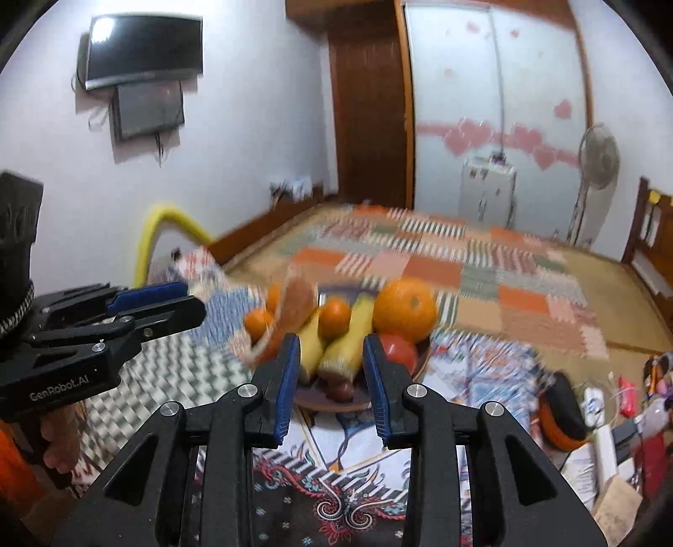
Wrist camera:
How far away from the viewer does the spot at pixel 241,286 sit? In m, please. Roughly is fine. about 0.42 meters
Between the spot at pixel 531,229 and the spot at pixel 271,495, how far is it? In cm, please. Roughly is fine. about 225 centimeters
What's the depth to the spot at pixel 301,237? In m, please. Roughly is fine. about 1.07 meters
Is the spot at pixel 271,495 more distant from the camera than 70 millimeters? yep
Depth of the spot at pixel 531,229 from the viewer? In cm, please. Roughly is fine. about 158 centimeters
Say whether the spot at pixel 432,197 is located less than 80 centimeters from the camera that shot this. nope
